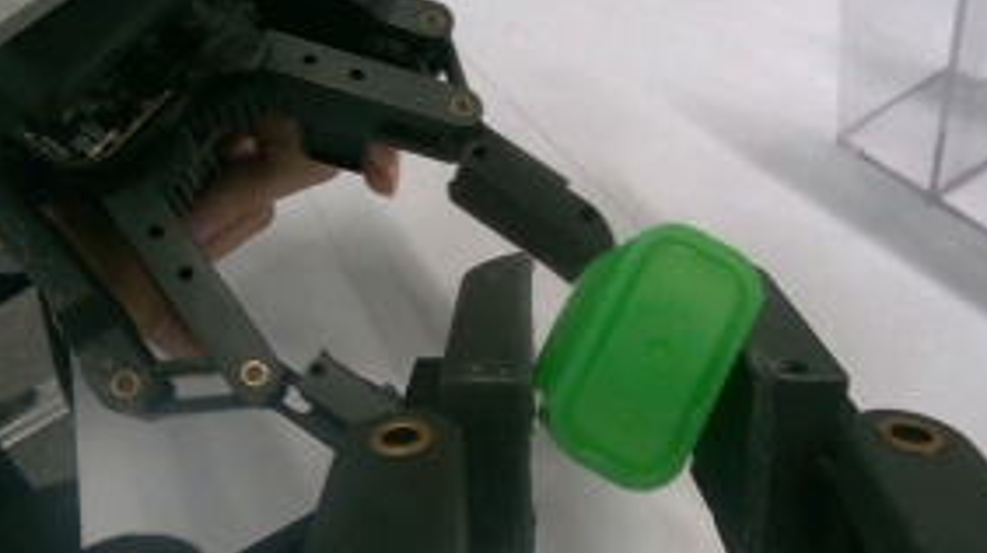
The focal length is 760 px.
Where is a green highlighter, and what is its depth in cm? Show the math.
Location: (652, 327)
Opposite edges: (585, 462), (700, 231)
Size in the image = sqrt((700 - 585)^2 + (462 - 231)^2) = 258 px
True size: about 2.7 cm
Depth = focal length * true size / size in the image = 760 * 2.7 / 258 = 8.0 cm
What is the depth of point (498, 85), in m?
0.338
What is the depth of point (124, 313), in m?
0.147
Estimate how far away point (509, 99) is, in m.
0.329
